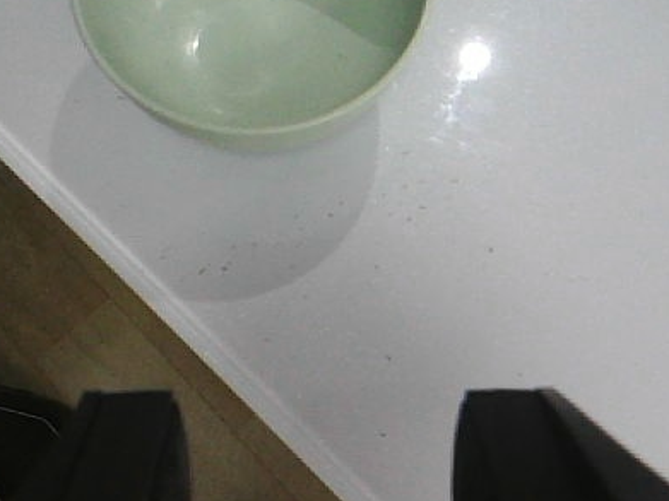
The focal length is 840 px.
distance camera pixel [187, 380]
Roughly is fine.

1101mm

hey which is further back, pixel [363, 243] or pixel [112, 411]

pixel [363, 243]

How far away from the viewer does pixel [202, 428] sit? Roughly is fine.

1085mm

How far away from the viewer does pixel [663, 271] sit? Roughly is fine.

345mm

If I drew a straight line from pixel [635, 60] to pixel [279, 178], how long would it be? Roughly is fine.

166mm

From this vantage point, how far off is pixel [635, 60]? Roughly is fine.

376mm

What's the depth of pixel [279, 178] in this frame? Roughly is fine.

348mm

